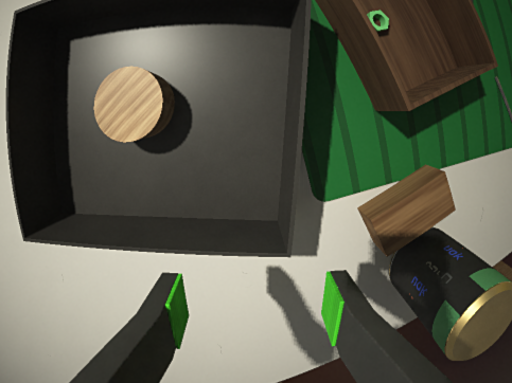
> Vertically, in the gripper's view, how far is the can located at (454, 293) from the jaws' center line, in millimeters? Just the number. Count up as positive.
-30
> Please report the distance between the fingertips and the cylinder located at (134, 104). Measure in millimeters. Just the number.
136
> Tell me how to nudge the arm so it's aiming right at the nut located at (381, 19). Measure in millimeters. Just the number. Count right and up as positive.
(99, 161)
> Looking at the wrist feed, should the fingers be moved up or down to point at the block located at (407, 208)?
up
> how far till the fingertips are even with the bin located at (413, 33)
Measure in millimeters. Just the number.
106
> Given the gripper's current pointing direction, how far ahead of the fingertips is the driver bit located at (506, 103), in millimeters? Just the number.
109
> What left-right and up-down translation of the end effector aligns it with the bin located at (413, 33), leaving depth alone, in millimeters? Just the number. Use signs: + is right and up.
(131, 157)
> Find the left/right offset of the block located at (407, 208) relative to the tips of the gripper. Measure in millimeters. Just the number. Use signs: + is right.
118
